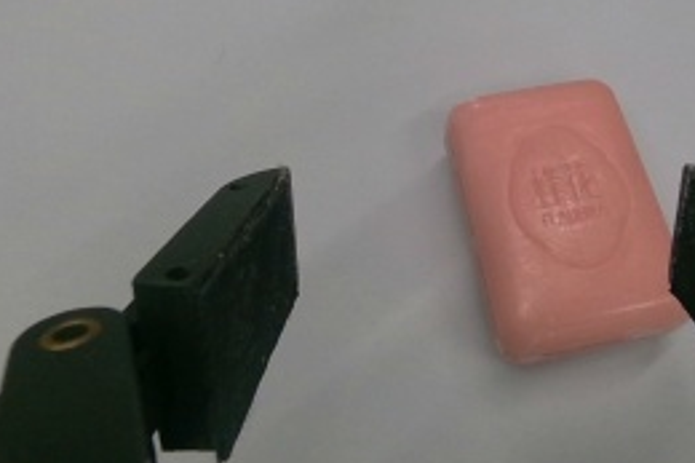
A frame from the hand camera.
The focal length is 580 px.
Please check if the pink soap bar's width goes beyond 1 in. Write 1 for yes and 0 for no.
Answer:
1
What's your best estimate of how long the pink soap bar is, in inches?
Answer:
My estimate is 3.0 in.
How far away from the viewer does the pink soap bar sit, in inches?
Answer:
I'd say 6.4 in.
